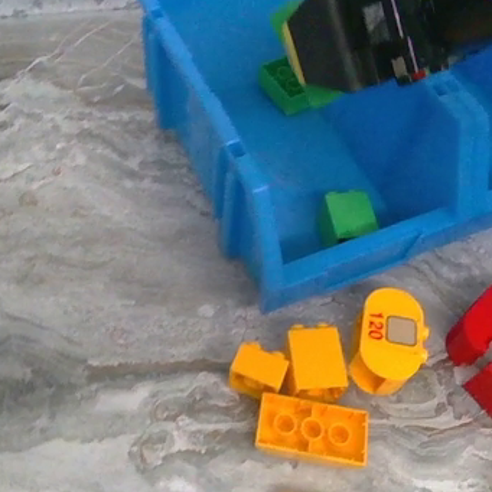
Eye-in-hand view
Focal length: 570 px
[request] The blue bin at 452,156 gets reached by a sideways scan starting at the image centre if the scan goes which way, right or left?
[reply] right
[request] If you slide a sheet of paper down over the printed photo from its top edge, which of the green brick at 345,214 or the orange rounded lego at 390,334 gets hidden first?
[reply] the green brick
